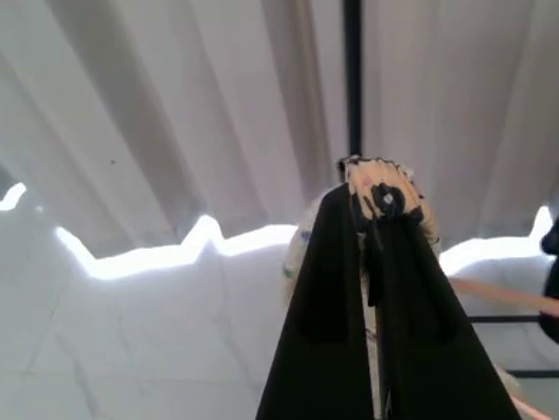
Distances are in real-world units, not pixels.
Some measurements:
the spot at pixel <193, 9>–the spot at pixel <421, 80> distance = 45.7cm
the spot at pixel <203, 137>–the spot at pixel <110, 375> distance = 66.7cm
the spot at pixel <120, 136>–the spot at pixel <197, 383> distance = 64.2cm
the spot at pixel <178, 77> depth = 98.9cm
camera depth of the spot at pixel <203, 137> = 112.4cm
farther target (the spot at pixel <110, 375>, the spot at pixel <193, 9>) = the spot at pixel <110, 375>
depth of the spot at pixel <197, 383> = 120.5cm
